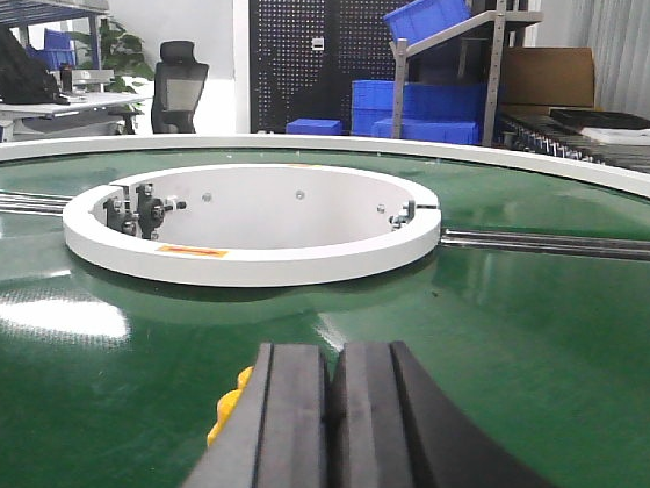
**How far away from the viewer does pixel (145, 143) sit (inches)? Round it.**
The camera is 63in from pixel (145, 143).

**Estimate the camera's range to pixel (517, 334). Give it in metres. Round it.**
It's about 0.58m away.

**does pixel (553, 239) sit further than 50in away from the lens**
no

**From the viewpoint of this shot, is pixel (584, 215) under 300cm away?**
yes

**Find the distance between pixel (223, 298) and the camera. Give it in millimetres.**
Around 635mm.

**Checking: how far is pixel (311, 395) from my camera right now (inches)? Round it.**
4in.

